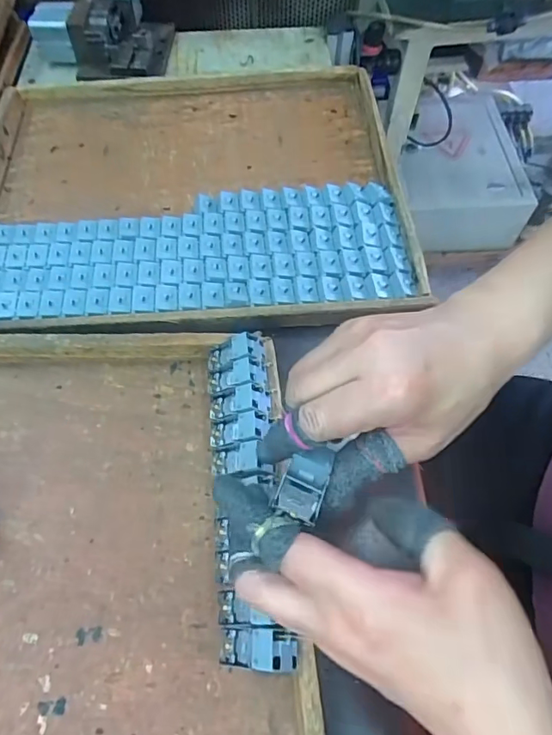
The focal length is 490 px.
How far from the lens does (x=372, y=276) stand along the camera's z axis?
1.637 feet

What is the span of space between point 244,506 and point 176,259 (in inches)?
12.53

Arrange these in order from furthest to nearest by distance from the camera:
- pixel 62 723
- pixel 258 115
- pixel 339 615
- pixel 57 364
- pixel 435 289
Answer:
pixel 435 289 → pixel 258 115 → pixel 57 364 → pixel 62 723 → pixel 339 615

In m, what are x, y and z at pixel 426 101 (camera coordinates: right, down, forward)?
(0.386, -0.691, 1.234)

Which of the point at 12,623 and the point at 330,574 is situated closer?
the point at 330,574

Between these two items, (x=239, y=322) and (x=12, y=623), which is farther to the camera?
(x=239, y=322)

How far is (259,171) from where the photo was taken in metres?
0.585

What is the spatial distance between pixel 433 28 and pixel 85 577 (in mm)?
798

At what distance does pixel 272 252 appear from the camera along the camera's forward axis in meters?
0.506

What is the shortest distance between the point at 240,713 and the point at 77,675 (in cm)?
11.6

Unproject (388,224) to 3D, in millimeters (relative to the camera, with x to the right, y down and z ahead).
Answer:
(121, -157, 529)

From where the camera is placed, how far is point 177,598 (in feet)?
1.268

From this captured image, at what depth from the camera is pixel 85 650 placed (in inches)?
14.20

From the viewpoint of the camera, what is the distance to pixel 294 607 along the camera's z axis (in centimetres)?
24.0

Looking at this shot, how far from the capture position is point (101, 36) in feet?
2.083

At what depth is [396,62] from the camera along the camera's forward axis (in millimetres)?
765

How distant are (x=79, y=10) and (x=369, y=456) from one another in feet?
2.430

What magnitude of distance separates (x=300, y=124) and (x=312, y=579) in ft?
1.884

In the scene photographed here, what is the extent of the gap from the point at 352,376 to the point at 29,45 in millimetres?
722

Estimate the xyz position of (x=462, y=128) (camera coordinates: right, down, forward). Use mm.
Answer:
(447, -582, 1168)

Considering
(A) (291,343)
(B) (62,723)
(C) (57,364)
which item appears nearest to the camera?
(B) (62,723)

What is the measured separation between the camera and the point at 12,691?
343mm

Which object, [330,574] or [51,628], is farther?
[51,628]
